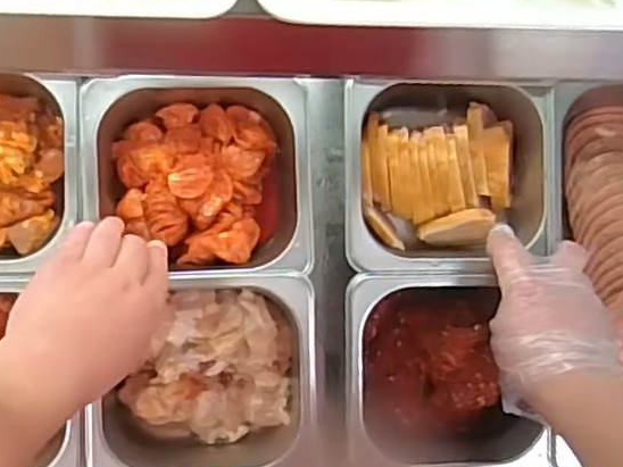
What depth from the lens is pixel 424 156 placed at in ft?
2.013

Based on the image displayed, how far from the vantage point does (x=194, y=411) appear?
0.606m

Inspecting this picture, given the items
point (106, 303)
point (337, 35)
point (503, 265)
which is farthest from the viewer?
point (337, 35)

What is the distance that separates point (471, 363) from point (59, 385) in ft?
1.093

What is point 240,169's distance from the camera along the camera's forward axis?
614 millimetres

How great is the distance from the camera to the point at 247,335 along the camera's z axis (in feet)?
2.017

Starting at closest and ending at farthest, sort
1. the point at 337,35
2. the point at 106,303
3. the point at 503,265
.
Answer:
the point at 106,303, the point at 503,265, the point at 337,35

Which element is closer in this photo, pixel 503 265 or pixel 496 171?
pixel 503 265

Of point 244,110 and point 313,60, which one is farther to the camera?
point 313,60

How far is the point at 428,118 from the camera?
665mm

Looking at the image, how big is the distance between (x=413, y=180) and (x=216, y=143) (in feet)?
0.540

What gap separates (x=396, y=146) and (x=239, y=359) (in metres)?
0.218

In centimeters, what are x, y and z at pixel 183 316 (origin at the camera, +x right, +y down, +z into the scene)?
(-10.5, 6.8, 61.4)

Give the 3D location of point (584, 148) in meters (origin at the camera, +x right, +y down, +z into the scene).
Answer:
(0.242, -0.076, 0.666)

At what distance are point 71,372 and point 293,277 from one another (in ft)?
0.647

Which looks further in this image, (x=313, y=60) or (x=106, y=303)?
(x=313, y=60)

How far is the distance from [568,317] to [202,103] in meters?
0.330

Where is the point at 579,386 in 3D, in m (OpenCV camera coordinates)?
(0.174, 0.100, 0.489)

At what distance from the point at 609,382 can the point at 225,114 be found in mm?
349

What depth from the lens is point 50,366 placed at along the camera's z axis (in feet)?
1.409

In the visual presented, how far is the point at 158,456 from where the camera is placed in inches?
23.58

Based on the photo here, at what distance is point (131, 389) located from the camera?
609 millimetres

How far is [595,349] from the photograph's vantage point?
53.2cm
